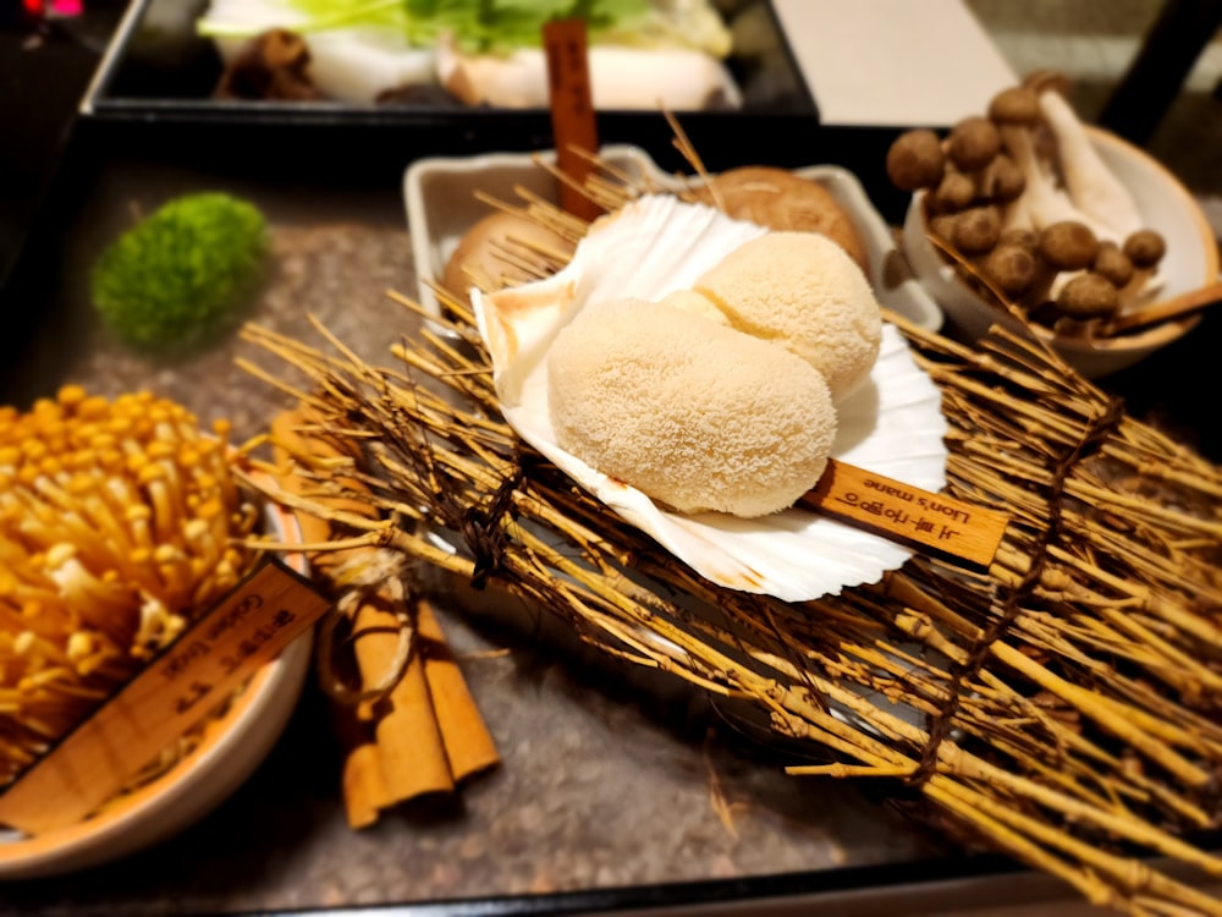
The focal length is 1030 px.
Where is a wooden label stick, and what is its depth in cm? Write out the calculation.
Location: (908, 515)
Opposite edges: (815, 486), (998, 544)
Apparent size = sqrt((998 - 815)^2 + (544 - 486)^2) = 192 px
Physical size ≈ 4.3 cm
Distance from the camera = focal length * physical size / apparent size = 1030 * 4.3 / 192 = 23.1 cm
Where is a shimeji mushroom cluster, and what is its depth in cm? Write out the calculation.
Location: (1031, 209)
Opposite edges: (919, 128), (1137, 302)
Apparent size = sqrt((1137 - 919)^2 + (302 - 128)^2) = 279 px
Physical size ≈ 8.2 cm
Distance from the camera = focal length * physical size / apparent size = 1030 * 8.2 / 279 = 30.3 cm
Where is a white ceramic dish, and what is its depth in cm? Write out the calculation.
Location: (506, 171)
Opposite edges: (403, 193), (895, 245)
Apparent size = sqrt((895 - 403)^2 + (245 - 193)^2) = 495 px
Physical size ≈ 15.9 cm
Distance from the camera = focal length * physical size / apparent size = 1030 * 15.9 / 495 = 33.1 cm
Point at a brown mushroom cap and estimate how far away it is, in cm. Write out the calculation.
Location: (785, 206)
Opposite edges: (710, 179), (864, 240)
Apparent size = sqrt((864 - 710)^2 + (240 - 179)^2) = 166 px
Physical size ≈ 5.0 cm
Distance from the camera = focal length * physical size / apparent size = 1030 * 5.0 / 166 = 31.0 cm
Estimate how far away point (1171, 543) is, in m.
0.23
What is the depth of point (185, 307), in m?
0.32
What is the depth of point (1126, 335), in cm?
30.2
